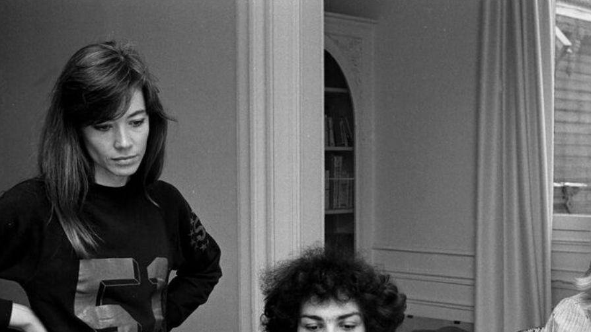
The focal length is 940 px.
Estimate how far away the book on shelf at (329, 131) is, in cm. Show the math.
Endpoints: (327, 115), (330, 147)
Physical size ≈ 13.7 cm
Size in pixels = √((330 − 327)² + (147 − 115)²) = 32 px
Depth = focal length × physical size ÷ size in pixels = 940 × 13.7 ÷ 32 = 402.4 cm
